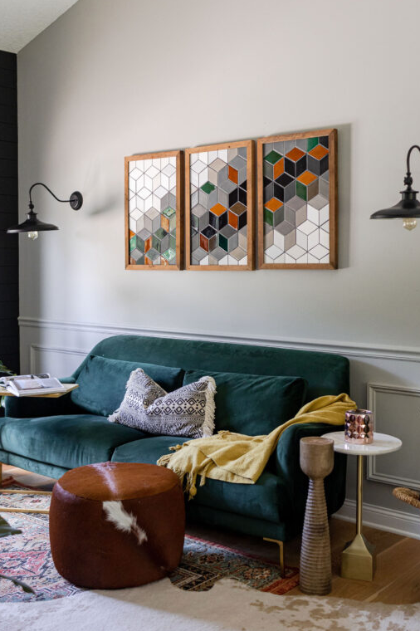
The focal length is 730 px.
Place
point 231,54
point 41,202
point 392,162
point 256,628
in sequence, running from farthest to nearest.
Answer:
1. point 41,202
2. point 231,54
3. point 392,162
4. point 256,628

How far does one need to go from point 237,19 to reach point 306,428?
91.0 inches

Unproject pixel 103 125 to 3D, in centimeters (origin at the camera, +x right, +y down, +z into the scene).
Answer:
(-71, -126, 480)

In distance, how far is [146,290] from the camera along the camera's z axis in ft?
15.1

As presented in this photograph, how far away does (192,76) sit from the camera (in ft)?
14.0

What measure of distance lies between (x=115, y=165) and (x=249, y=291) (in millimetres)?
1374

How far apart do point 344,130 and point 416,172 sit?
0.44 metres

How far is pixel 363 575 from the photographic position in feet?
9.78

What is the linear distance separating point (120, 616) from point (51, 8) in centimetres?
398

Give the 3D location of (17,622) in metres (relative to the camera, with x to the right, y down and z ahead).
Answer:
(-0.68, 1.09, 2.61)

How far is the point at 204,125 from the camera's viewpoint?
4.20 m

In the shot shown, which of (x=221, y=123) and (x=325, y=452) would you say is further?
(x=221, y=123)

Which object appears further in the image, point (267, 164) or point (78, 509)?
point (267, 164)

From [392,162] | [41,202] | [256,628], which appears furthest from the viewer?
[41,202]

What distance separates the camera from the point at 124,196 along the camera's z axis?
185 inches

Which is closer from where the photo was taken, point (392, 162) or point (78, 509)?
point (78, 509)

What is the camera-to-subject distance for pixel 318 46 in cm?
365

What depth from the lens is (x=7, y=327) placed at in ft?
17.9

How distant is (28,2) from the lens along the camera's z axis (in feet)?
15.7

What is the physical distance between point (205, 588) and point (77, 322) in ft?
8.50

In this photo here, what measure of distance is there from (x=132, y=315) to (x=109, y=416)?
823 mm

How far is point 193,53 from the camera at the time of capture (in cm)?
423

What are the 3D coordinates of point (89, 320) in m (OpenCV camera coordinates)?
(-0.83, 0.04, 5.00)
